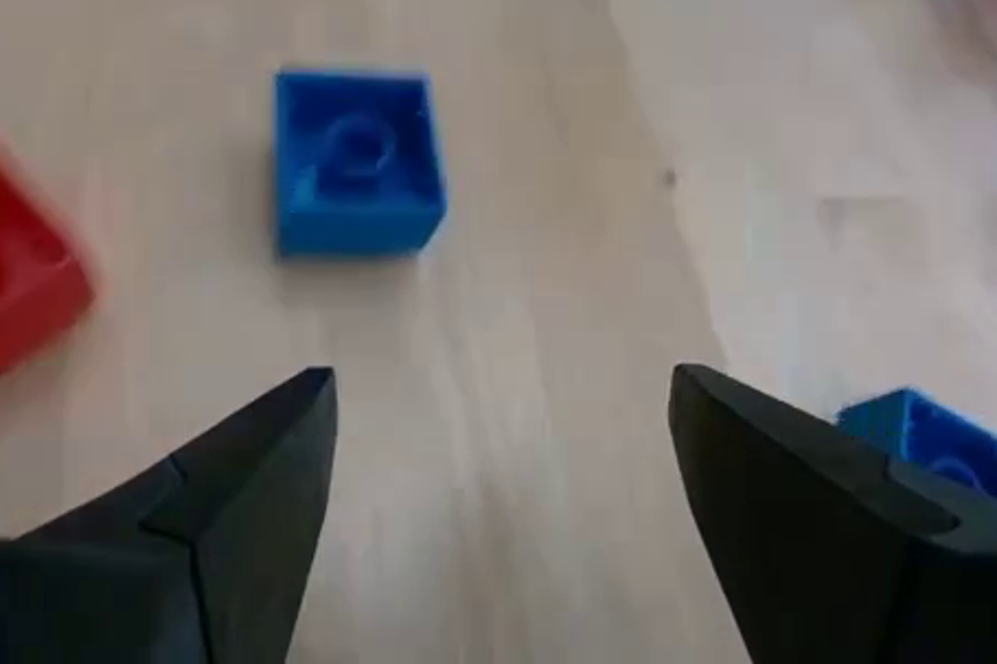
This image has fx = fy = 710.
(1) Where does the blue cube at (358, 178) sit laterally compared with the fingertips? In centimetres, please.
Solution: left by 2.5
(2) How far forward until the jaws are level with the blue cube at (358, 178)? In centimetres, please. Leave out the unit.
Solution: 4.0
